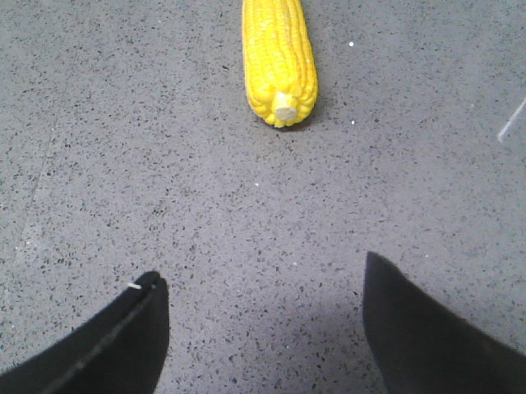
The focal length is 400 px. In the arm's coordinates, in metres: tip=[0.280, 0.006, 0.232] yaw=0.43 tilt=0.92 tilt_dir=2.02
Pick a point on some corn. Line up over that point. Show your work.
Corn: pixel (280, 69)
Spot straight below the gripper: (278, 366)
Offset right in the image ~ 0.009 m
Offset up in the image ~ 0.172 m
Image right, in the arm's axes = (cos(yaw), sin(yaw)) = (cos(0.43), sin(0.43)) = (0.909, 0.417)
Image up, in the arm's axes = (-sin(yaw), cos(yaw)) = (-0.417, 0.909)
Move = offset right * image right + offset up * image up = 0.009 * (0.909, 0.417) + 0.172 * (-0.417, 0.909) = (-0.064, 0.160) m
New position = tip + move = (0.280, 0.006) + (-0.064, 0.160) = (0.216, 0.166) m
Distance to move = sqrt((-0.064)**2 + 0.160**2) = 0.172 m
Lined up to begin with (within 0.02 m)? 0.172 >= 0.02, so no
